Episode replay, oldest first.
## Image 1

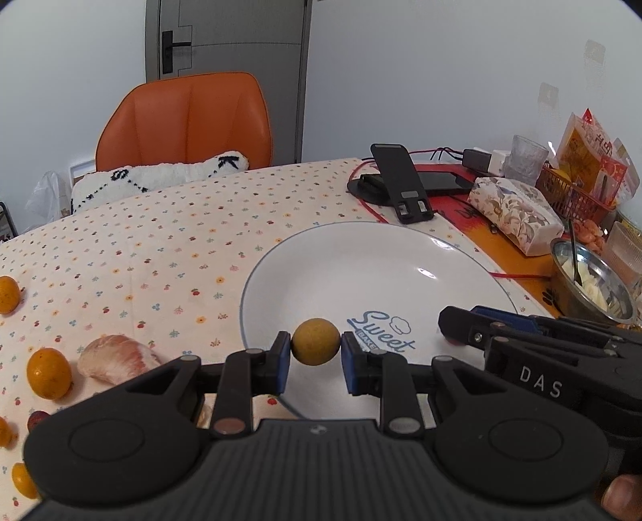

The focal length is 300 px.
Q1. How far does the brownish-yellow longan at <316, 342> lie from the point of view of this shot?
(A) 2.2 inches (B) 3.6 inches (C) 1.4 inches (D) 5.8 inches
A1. (D)

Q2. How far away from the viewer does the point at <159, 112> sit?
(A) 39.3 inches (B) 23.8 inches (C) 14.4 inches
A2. (B)

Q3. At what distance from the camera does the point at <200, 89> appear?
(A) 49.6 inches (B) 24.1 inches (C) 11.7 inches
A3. (B)

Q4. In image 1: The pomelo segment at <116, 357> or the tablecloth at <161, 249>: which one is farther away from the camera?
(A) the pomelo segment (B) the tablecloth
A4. (B)

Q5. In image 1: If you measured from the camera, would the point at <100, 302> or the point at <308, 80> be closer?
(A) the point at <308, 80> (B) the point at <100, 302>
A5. (B)

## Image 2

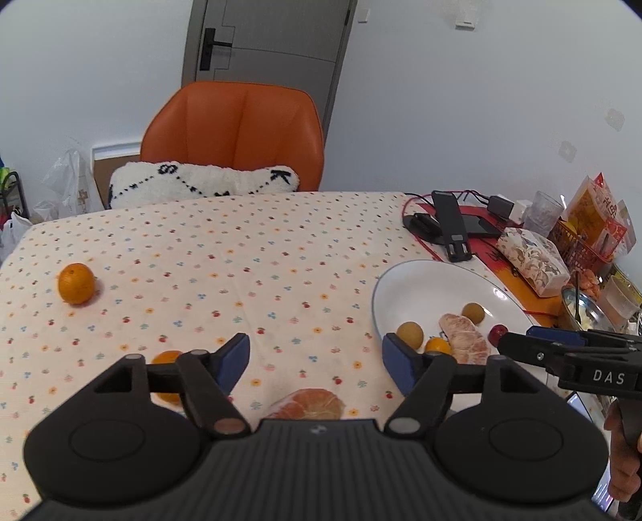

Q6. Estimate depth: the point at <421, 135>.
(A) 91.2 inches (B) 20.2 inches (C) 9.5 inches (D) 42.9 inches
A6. (D)

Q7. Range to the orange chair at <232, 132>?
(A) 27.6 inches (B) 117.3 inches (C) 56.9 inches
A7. (A)

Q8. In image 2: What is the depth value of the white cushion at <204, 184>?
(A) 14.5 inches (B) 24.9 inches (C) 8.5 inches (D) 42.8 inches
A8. (B)

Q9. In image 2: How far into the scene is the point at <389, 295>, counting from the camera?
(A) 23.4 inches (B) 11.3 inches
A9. (B)

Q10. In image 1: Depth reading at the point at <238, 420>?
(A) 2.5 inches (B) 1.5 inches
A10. (A)

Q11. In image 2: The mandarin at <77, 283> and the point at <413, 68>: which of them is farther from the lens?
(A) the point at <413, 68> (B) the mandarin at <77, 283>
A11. (A)

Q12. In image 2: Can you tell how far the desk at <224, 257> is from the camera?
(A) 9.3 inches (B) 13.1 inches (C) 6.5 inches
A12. (B)

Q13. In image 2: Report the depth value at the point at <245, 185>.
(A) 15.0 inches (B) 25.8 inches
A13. (B)

